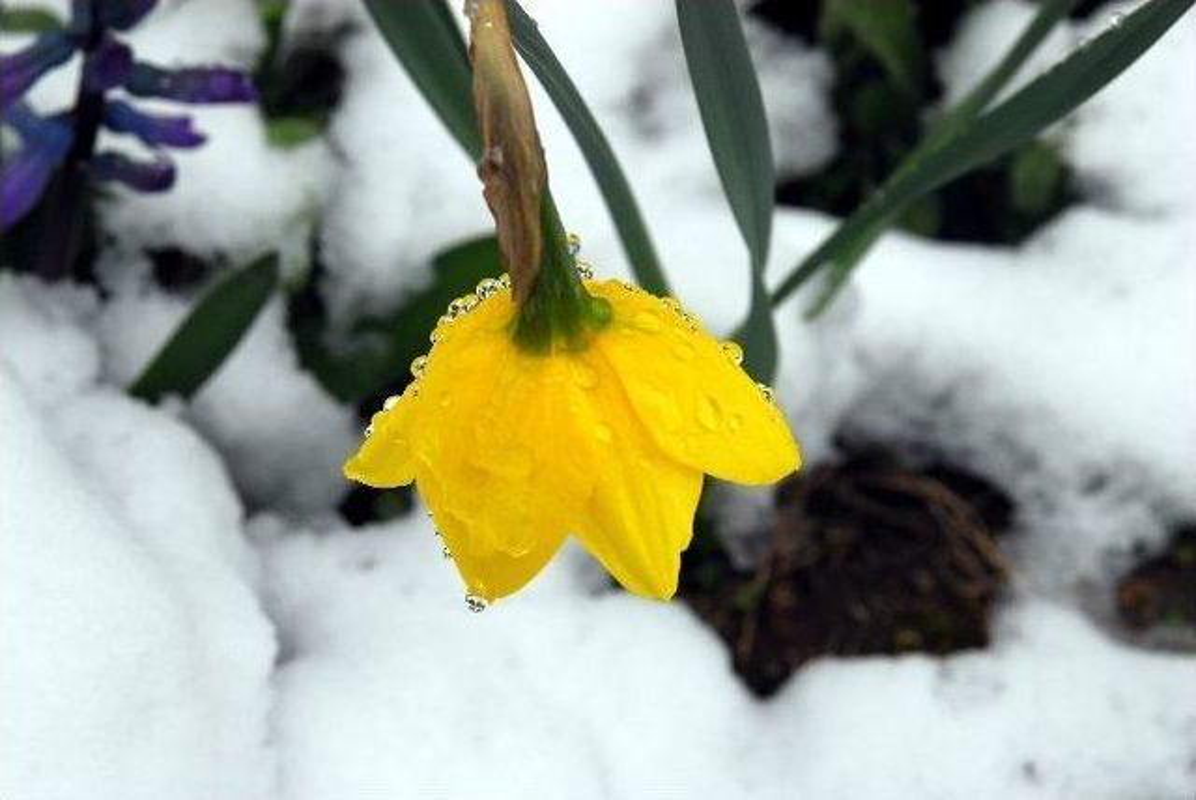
[request] In this picture, how far from the camera is the yellow daffodil flower near (572, 438)?
[reply] The depth is 288 mm.
[request] Give me the depth of the surface at (656, 361).
[reply] It's 296 mm away.
[request] Quick one: depth of the surface at (113, 569)?
[reply] Around 395 mm.
[request] What's the distance from my viewpoint to the daffodil petal near (634, 496)?
[reply] The camera is 291 mm from the daffodil petal near (634, 496).
